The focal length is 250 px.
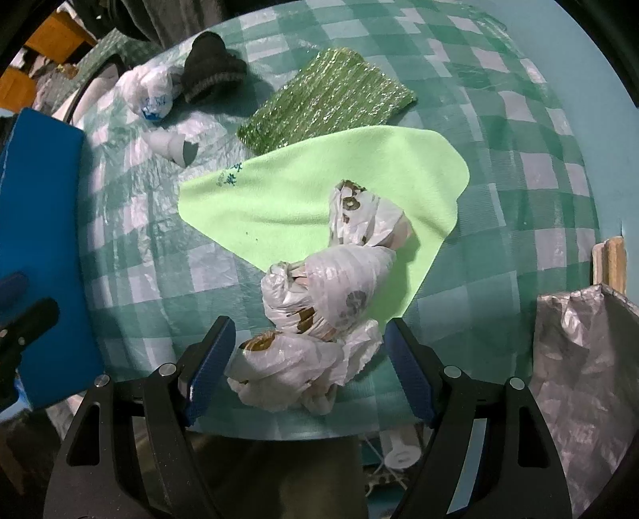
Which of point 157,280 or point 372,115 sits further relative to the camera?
point 157,280

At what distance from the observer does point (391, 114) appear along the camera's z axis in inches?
5.22

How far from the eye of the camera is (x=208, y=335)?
0.313 ft

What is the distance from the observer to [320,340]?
107 millimetres

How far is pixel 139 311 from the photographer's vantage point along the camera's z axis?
6.52 inches

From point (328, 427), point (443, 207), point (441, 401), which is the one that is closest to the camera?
point (441, 401)

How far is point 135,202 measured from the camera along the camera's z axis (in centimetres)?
16.6

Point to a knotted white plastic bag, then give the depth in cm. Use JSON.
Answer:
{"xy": [319, 315], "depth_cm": 10.4}

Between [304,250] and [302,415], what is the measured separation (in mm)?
112

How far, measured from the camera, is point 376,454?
2.154 ft

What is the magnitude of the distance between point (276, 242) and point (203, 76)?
4.85 inches

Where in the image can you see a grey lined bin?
(578, 379)

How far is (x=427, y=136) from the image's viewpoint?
0.414ft

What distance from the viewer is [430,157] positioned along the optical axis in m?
0.124

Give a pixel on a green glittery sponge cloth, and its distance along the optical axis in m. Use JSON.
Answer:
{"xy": [328, 100], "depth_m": 0.131}

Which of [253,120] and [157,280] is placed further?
[157,280]

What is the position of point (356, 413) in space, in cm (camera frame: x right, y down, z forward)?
(3.2, 10.4, 14.0)

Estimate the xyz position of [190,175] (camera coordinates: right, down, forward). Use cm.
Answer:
(-8.6, -6.1, 15.8)

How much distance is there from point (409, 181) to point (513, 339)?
13.4cm

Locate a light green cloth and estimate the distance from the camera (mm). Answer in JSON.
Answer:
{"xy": [319, 191], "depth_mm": 137}

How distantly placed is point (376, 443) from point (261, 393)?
0.898 meters
